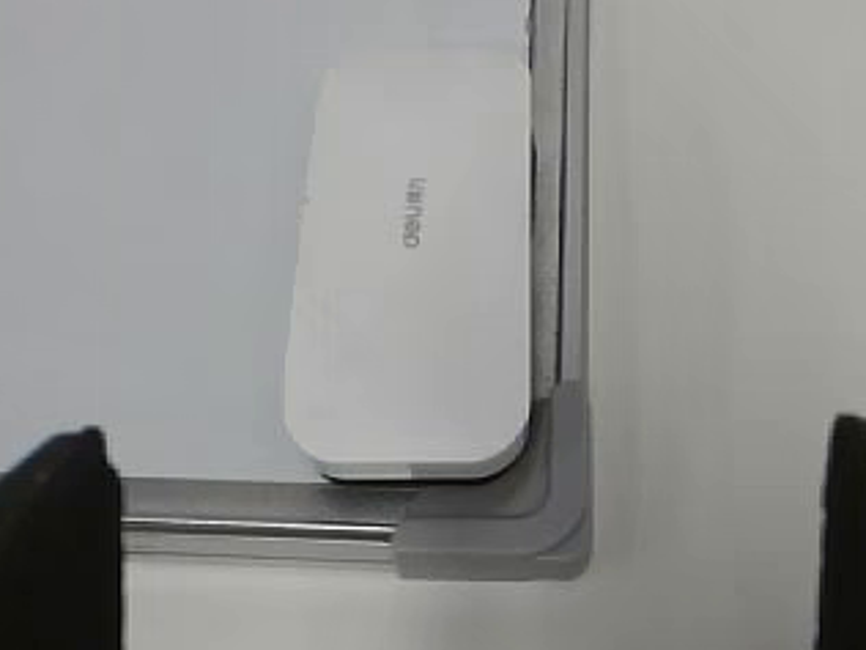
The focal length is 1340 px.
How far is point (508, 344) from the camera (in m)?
0.334
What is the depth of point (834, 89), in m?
0.418
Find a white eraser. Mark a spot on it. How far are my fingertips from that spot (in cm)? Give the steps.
Where the fingertips would meet: at (464, 520), depth: about 12.1 cm
White eraser: at (406, 377), depth: about 33.0 cm
Ahead = object depth - fingertip depth = 33.0 - 12.1 = 20.9 cm
Right of the fingertips: about -1.6 cm
Down from the fingertips: about 0.9 cm
Total distance = sqrt(ahead^2 + right^2 + down^2) = sqrt(20.9^2 + (-1.6)^2 + 0.9^2) = 21.0 cm
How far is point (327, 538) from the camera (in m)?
0.336
